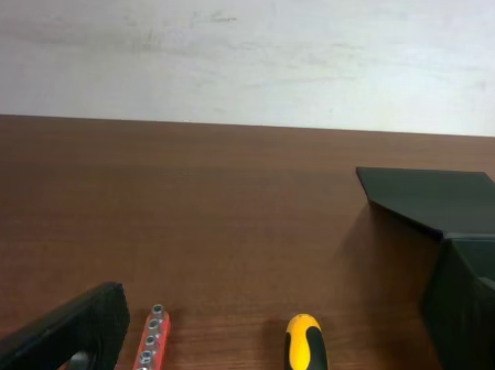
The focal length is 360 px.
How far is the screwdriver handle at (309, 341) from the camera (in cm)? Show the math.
Physical span ≈ 2.6 cm
Endpoints: (286, 341), (323, 341)
Apparent span = 323 − 286 = 37 px
Depth = focal length × physical span ÷ apparent span = 360 × 2.6 ÷ 37 = 25.3 cm
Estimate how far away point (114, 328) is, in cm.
8.9
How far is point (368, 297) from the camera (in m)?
0.32
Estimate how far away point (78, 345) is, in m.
0.07
